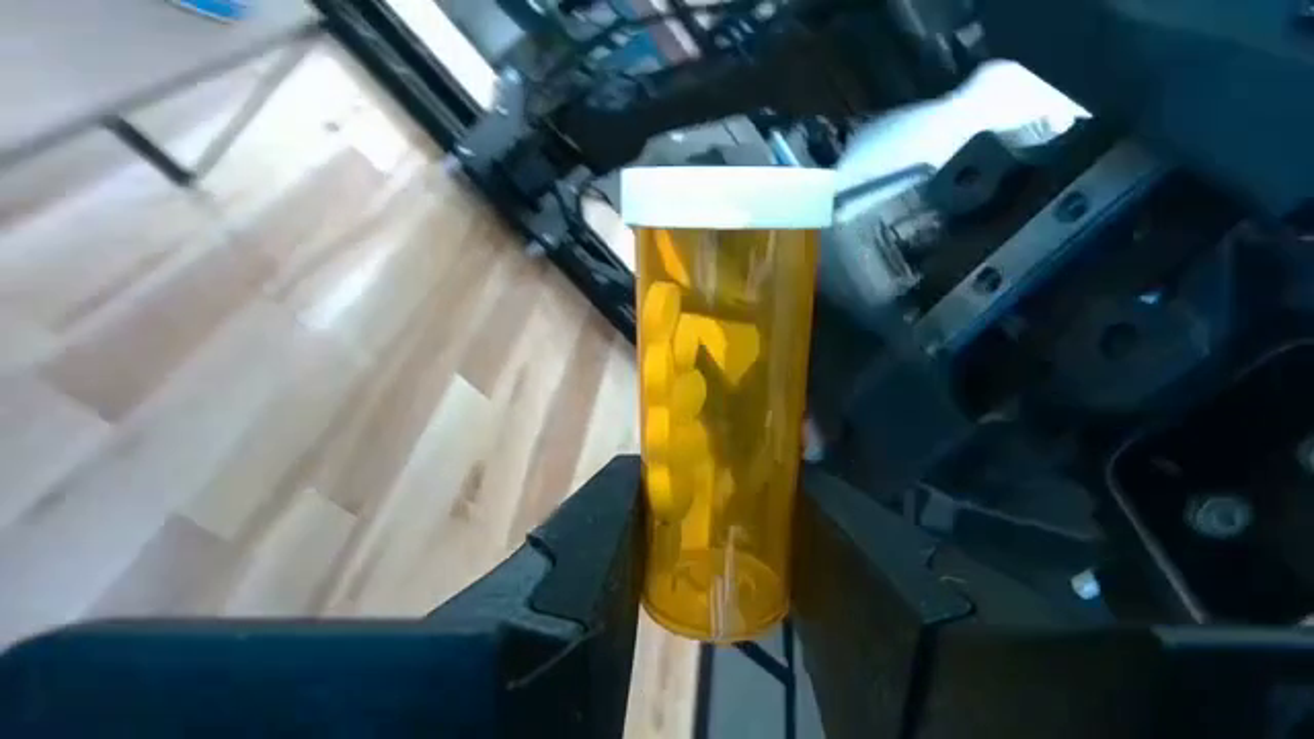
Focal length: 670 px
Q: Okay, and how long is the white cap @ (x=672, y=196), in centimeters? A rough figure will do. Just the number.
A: 3
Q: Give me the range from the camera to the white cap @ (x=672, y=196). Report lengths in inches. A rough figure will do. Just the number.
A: 3
